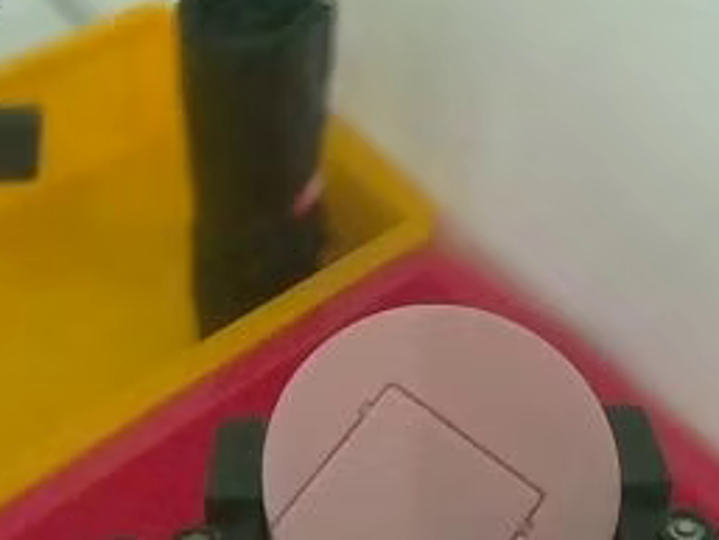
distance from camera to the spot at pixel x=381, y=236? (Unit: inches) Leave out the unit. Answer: 15.5
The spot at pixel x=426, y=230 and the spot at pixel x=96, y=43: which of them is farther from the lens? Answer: spot at pixel x=96, y=43
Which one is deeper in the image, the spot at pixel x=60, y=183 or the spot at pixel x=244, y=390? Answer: spot at pixel x=60, y=183
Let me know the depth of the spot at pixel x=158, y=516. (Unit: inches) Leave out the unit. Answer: 13.6
